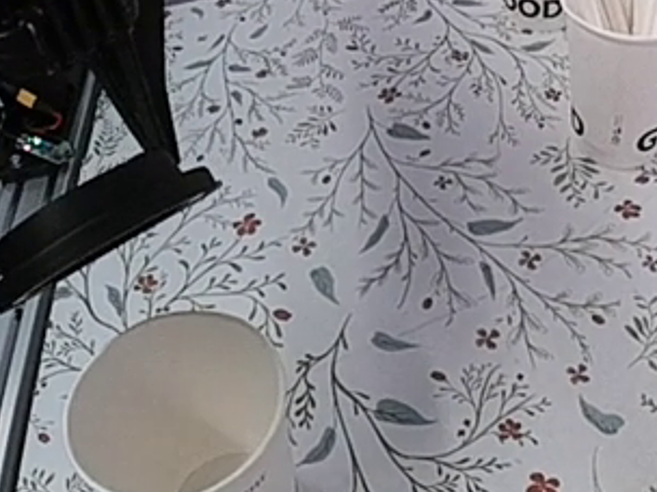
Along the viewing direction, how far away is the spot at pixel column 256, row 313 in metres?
0.433
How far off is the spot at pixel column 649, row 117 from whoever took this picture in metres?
0.435
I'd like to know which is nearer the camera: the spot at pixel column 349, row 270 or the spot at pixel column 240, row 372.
spot at pixel column 240, row 372
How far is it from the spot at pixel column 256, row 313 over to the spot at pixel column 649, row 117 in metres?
0.275
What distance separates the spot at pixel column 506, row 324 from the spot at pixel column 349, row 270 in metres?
0.102
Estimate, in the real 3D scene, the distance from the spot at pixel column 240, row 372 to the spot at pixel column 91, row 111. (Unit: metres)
0.399
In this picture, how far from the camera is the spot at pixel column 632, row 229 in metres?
0.434
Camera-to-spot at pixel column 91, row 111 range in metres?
0.620
